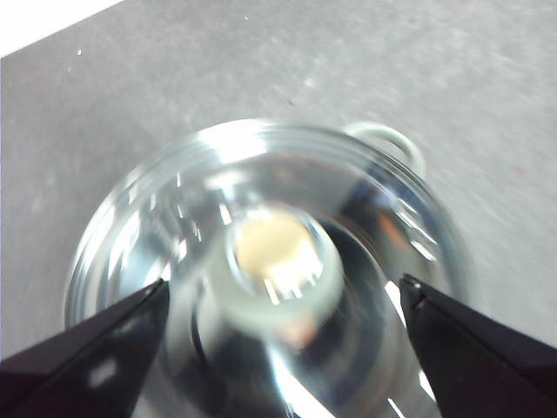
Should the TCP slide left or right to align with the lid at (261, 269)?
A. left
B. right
A
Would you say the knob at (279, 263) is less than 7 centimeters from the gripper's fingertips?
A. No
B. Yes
B
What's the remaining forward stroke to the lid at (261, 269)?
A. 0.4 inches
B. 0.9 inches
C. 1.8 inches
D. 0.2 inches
C
